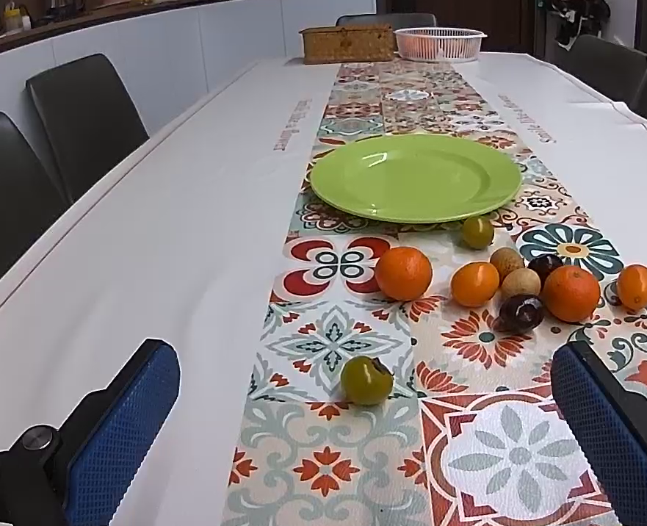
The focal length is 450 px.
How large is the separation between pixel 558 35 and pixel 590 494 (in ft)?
8.38

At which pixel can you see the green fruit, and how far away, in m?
(367, 379), 0.236 m

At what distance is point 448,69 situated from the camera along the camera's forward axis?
3.365ft

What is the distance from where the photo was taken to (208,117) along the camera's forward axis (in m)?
0.80

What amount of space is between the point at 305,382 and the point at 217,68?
87.00 inches

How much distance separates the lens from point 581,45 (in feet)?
3.01

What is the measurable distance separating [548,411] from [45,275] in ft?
1.44

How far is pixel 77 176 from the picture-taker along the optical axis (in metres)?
1.02

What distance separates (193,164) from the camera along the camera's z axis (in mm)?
593

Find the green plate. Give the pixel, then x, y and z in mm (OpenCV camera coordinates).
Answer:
(416, 177), at (101, -93, 479)

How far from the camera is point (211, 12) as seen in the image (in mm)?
1966

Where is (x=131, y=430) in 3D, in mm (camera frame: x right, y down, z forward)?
(-42, 37, 87)

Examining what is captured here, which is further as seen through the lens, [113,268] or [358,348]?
[113,268]

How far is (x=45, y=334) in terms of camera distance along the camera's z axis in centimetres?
31.7

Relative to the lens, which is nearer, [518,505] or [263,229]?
[518,505]

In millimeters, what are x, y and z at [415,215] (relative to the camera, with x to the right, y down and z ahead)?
(80, -41, 388)

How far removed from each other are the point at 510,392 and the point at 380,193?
267 millimetres

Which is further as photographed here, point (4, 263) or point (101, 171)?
point (101, 171)

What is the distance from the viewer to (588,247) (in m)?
0.34
